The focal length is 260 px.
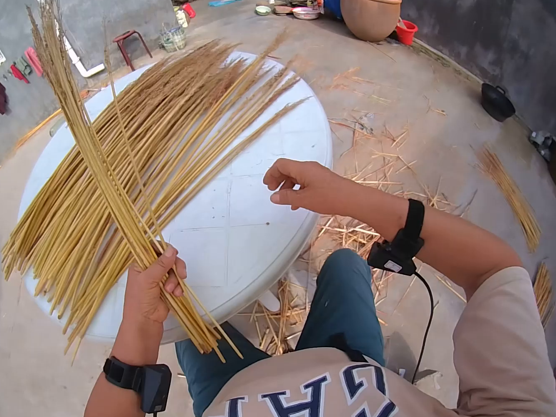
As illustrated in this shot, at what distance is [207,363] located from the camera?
0.43 meters

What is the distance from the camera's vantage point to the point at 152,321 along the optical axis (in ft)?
0.90

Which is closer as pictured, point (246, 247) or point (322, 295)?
point (246, 247)

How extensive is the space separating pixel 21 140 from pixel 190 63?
121.28 inches

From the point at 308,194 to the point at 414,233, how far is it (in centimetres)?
13.7

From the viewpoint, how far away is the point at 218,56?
65.1 centimetres

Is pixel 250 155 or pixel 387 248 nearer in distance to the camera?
pixel 387 248

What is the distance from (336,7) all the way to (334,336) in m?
3.21

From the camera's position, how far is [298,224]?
411 mm

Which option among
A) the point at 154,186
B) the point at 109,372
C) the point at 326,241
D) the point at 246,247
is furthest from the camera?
the point at 326,241

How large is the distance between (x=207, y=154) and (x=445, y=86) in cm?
245.2

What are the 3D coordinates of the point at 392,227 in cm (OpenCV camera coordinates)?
(13.7, 2.1, 28.2)

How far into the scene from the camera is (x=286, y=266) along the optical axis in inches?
15.91

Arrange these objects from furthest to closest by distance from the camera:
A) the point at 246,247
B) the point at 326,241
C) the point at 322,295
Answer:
the point at 326,241 > the point at 322,295 > the point at 246,247

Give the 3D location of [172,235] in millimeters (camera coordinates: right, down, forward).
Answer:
(-179, 46, 406)

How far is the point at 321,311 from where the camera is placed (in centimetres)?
54.4

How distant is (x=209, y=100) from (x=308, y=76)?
5.108 feet

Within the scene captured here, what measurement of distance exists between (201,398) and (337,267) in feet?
1.41

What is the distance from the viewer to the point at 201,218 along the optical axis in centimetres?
42.2

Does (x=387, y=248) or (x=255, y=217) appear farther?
(x=255, y=217)

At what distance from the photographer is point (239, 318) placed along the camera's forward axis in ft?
3.06

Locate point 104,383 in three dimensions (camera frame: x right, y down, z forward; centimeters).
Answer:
(-21.2, 22.5, 21.1)

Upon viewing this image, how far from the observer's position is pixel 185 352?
48.0 cm
